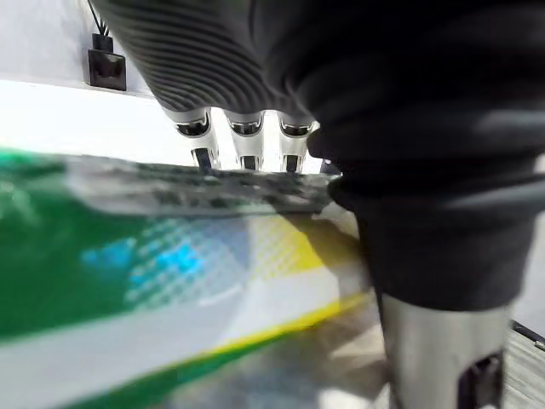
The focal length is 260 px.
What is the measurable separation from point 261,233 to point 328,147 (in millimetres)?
25

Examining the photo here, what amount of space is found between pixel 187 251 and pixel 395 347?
55 millimetres

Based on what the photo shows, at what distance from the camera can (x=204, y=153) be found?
137mm

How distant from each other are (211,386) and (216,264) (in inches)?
0.87

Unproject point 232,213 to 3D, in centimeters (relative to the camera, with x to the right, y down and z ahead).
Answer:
(-1.2, 0.0, 6.3)

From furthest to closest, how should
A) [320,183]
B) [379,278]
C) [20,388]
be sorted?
[320,183], [379,278], [20,388]

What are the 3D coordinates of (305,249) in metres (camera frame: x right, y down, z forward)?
(0.006, 0.009, 0.064)

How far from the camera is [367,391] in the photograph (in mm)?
70

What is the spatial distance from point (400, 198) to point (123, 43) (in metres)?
0.07

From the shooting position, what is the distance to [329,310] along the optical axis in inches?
2.49

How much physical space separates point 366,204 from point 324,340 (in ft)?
0.12

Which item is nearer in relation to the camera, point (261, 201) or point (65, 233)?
point (65, 233)

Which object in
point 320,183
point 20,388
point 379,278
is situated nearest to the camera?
point 20,388

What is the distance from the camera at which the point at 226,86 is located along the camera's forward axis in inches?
3.02

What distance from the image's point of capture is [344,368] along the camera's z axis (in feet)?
0.23

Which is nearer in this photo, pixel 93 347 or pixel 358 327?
pixel 93 347

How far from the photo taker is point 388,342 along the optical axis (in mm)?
66

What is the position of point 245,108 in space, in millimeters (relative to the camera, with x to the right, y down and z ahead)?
(-12, -35, 88)

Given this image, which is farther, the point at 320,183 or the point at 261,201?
the point at 320,183

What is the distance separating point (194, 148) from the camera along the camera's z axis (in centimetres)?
13.2

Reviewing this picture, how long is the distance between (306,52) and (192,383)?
64 mm

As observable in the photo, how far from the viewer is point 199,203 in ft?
0.20

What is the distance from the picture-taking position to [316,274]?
62 mm
